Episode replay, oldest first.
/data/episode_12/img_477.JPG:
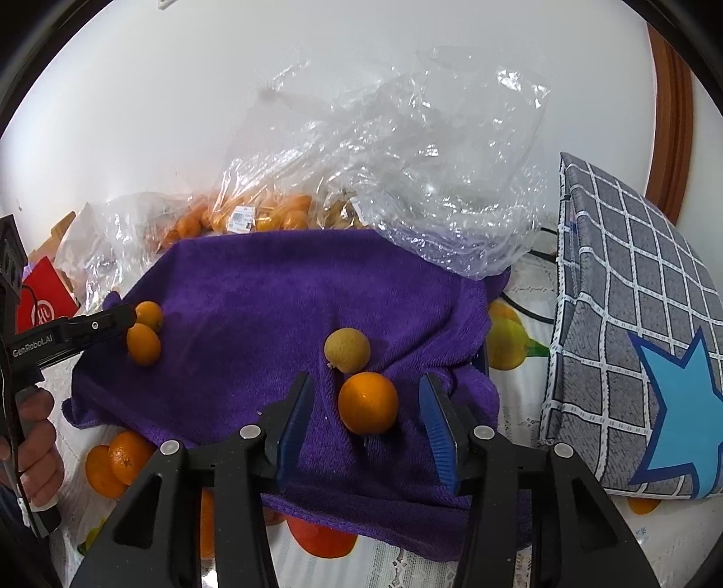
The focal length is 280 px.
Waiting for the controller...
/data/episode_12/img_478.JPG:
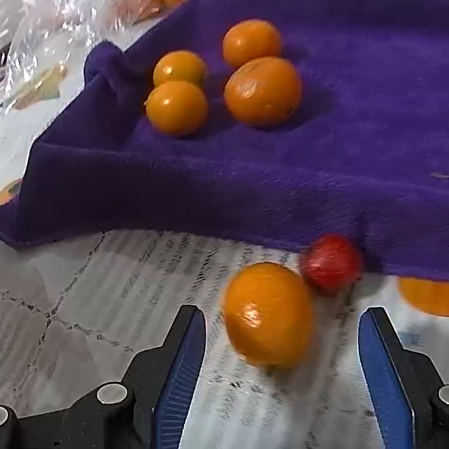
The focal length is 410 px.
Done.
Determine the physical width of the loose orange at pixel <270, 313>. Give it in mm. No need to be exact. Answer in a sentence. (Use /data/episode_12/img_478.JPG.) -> It measures about 31 millimeters.
